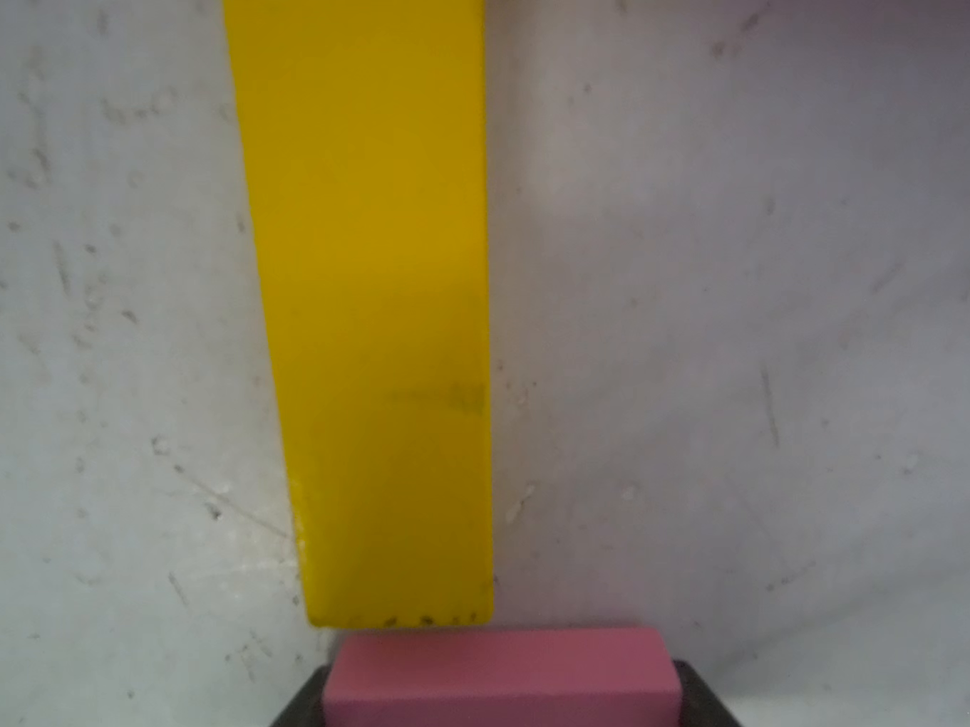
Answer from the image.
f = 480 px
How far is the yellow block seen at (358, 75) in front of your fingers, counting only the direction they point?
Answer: 0.2 inches.
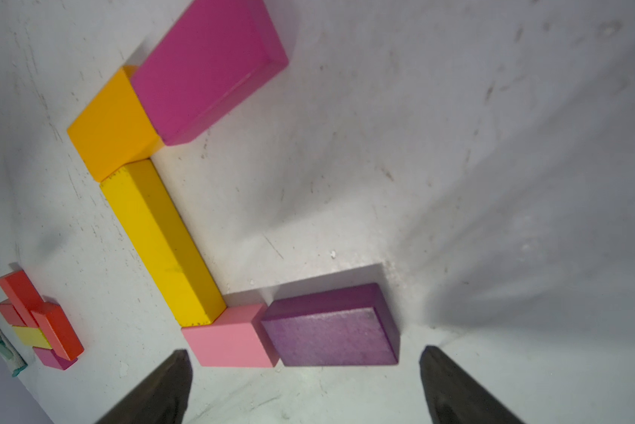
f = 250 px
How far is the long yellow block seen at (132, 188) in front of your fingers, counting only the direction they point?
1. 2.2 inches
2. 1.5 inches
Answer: 1
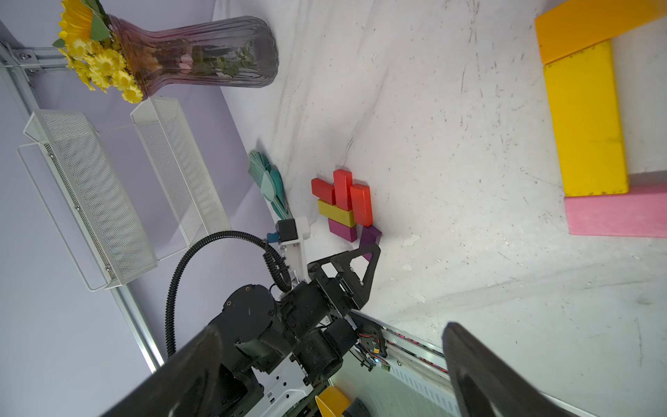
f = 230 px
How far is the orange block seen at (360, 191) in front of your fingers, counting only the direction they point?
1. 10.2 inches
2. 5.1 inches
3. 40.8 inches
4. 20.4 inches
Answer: 1
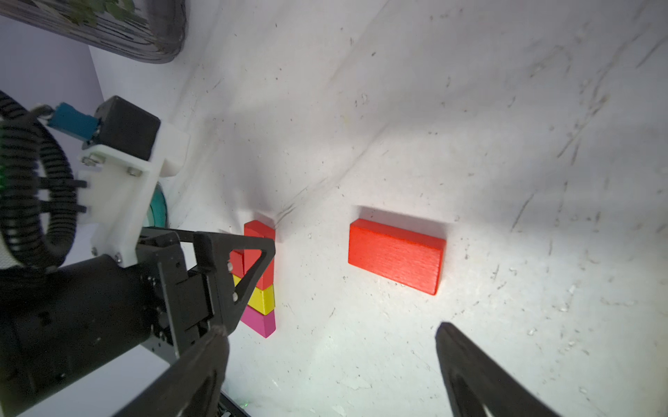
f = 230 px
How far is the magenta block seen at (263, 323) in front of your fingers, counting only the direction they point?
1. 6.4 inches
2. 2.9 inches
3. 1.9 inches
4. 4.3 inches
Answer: 4
